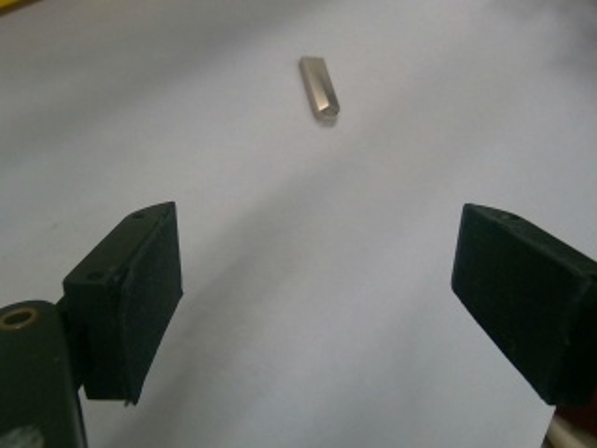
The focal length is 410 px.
Q1. Locate a pin and estimate the distance from the camera (m).
A1. <319, 88>, 0.199 m

Q2. What's the distance to point <430, 269> from the camera position? Measure in m. Digits only.
A2. 0.182

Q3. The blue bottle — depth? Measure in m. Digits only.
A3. Not in the image.

